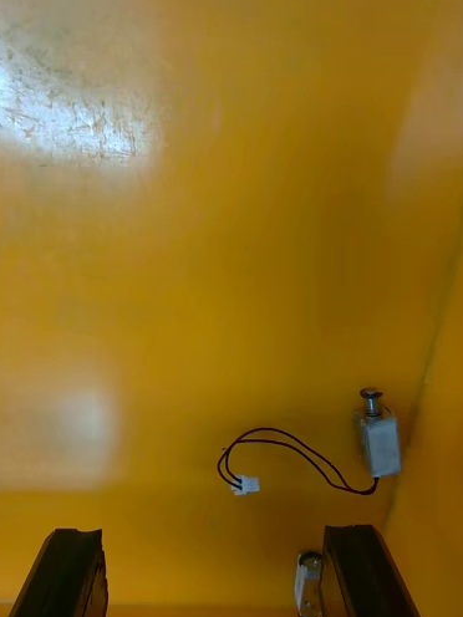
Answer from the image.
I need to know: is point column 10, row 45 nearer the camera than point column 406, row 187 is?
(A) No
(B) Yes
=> (B)
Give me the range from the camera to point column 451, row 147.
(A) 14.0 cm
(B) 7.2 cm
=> (A)
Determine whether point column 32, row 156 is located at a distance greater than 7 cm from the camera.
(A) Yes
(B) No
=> (A)
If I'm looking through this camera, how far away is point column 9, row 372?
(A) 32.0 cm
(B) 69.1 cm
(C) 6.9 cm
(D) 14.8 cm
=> (D)
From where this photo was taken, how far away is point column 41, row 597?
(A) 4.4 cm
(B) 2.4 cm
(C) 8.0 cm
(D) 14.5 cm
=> (C)
